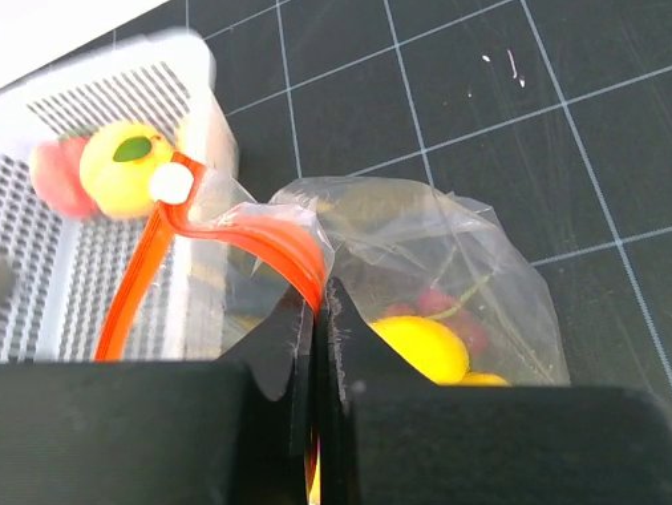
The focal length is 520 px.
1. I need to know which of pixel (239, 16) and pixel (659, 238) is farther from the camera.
pixel (239, 16)
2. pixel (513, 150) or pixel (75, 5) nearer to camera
pixel (513, 150)
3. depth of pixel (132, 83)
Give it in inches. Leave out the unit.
16.6
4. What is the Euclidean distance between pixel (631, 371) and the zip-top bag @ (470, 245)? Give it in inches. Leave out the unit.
4.7
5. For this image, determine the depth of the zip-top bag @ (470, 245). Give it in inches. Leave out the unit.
14.1
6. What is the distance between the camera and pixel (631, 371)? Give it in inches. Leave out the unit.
12.0
